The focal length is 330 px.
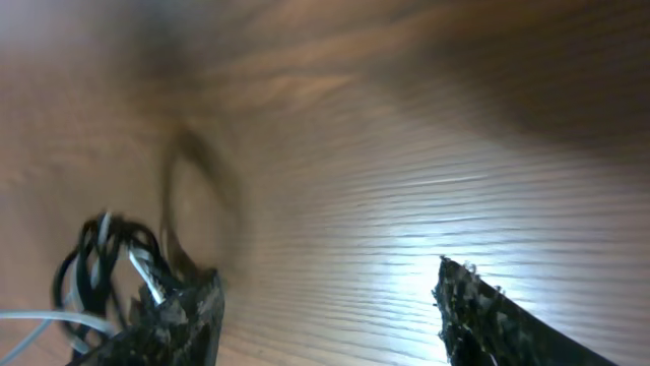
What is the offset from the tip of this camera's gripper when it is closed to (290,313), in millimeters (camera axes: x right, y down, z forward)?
(-21, 54, 127)

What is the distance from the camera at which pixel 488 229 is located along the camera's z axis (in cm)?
15.0

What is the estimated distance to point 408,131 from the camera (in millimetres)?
160

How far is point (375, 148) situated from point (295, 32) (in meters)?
0.078

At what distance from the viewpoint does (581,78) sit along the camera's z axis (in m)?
0.124

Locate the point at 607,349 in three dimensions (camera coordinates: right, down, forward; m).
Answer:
(0.118, 0.069, 0.135)

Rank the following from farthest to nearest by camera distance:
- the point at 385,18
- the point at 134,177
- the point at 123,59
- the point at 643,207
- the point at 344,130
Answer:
the point at 134,177 > the point at 123,59 > the point at 344,130 > the point at 385,18 > the point at 643,207

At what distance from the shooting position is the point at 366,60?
16.3 centimetres

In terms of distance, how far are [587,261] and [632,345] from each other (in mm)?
36

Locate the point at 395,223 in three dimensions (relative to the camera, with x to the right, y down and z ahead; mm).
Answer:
(38, 22, 172)

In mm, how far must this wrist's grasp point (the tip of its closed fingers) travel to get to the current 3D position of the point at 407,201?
87

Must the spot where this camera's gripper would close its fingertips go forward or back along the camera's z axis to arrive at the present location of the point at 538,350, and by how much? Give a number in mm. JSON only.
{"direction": "back", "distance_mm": 36}

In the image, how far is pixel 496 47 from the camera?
13.5 cm

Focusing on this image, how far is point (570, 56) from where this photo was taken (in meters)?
0.124

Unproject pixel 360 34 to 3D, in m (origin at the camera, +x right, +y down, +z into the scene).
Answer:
(0.019, -0.073, 0.162)

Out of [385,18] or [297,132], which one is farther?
[297,132]

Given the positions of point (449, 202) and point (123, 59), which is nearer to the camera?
point (449, 202)

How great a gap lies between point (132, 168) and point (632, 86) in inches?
12.61

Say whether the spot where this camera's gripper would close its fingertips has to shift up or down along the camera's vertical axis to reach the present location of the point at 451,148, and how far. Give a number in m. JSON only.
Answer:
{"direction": "up", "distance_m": 0.050}

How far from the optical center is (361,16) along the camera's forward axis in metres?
0.160

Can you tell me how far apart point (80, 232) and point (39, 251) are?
132 millimetres

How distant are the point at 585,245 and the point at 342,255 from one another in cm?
11.3

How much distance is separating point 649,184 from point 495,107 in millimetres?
60

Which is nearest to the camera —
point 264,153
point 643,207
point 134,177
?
point 643,207

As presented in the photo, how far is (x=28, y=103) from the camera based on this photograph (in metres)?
0.357

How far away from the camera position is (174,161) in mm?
252

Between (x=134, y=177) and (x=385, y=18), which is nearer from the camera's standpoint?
(x=385, y=18)
